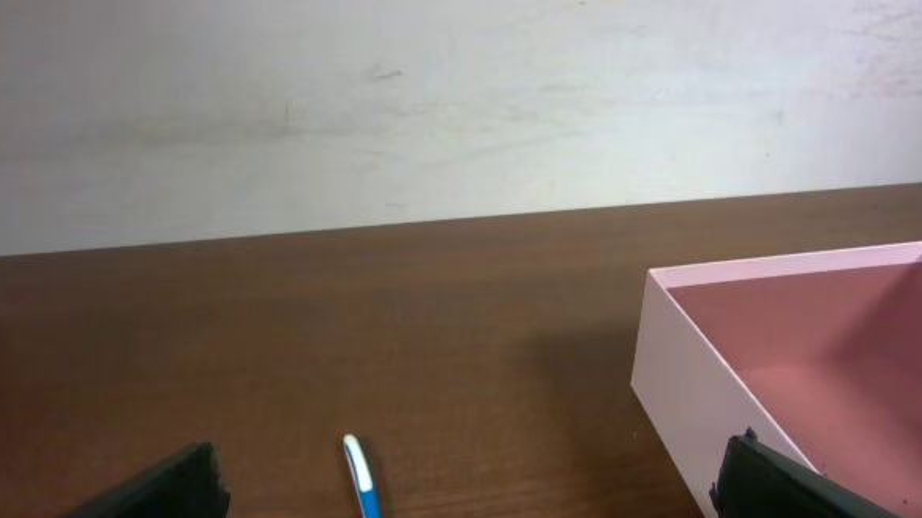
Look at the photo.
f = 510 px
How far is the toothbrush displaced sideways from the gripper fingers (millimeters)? 72 millimeters to the left
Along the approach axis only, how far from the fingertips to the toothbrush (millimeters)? around 160 millimeters
